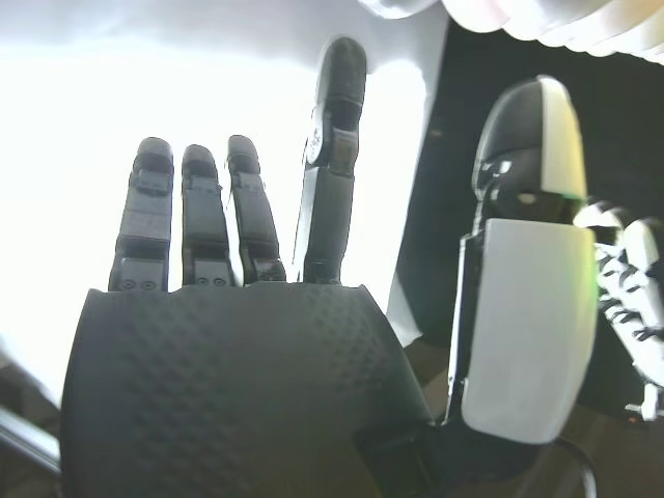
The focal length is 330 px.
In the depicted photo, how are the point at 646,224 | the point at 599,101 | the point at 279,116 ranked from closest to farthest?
the point at 646,224 → the point at 279,116 → the point at 599,101

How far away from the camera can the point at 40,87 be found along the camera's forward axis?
0.848ft

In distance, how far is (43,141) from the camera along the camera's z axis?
0.274m

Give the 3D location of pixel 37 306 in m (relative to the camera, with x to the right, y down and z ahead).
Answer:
(-0.300, 0.040, 0.319)

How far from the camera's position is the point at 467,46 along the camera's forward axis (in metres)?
0.574

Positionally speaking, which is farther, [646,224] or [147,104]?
[147,104]

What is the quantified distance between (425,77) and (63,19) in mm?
500

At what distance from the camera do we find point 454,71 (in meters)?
0.585

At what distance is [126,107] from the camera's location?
0.302m

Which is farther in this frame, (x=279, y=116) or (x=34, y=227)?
(x=279, y=116)

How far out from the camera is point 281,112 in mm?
404

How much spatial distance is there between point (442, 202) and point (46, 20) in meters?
0.635

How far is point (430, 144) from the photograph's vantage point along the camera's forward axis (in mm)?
629

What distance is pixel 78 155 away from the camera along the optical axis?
0.294m

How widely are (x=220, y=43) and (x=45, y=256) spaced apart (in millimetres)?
276

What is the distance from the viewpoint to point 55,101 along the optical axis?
0.879ft

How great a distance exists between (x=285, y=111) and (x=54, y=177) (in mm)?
256

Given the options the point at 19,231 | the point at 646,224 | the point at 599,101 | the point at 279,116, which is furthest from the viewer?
the point at 599,101

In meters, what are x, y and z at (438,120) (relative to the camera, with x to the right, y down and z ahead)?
(0.197, -0.276, 0.616)

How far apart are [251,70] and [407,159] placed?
333 mm

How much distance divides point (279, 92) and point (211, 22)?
101 millimetres

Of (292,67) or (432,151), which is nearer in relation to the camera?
(292,67)

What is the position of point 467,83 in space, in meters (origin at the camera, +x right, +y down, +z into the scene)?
(0.248, -0.341, 0.599)
